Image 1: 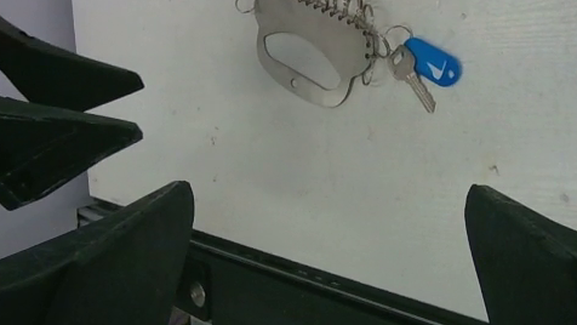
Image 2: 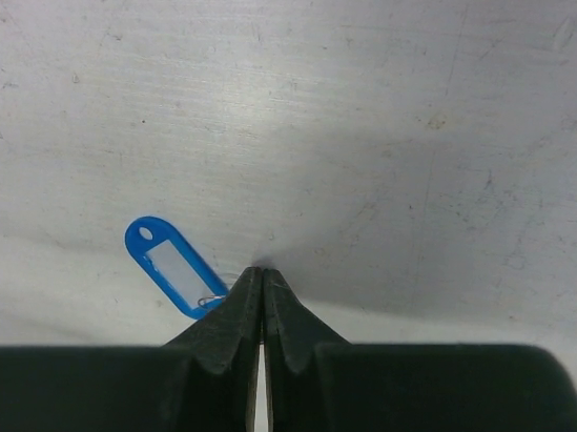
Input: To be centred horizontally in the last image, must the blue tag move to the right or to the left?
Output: right
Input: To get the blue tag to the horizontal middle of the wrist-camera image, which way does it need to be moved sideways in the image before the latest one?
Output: left
